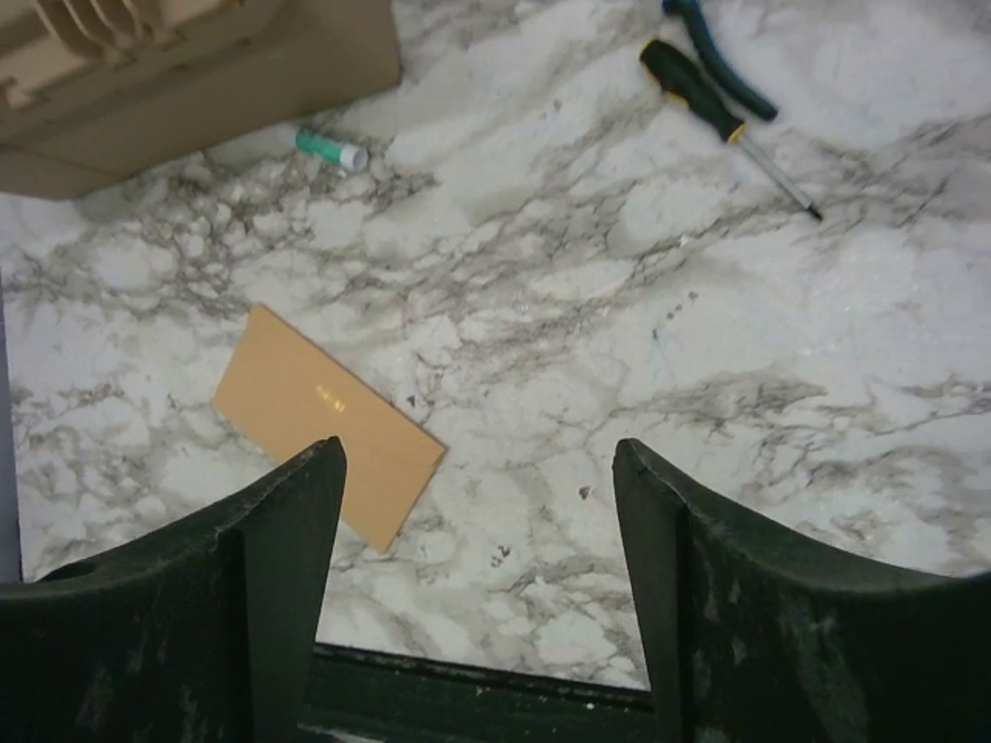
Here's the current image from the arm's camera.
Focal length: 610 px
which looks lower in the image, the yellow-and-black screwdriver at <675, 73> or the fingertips The fingertips
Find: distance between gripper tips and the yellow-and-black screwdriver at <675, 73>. About 0.335 metres
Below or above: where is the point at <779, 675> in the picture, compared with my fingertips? Below
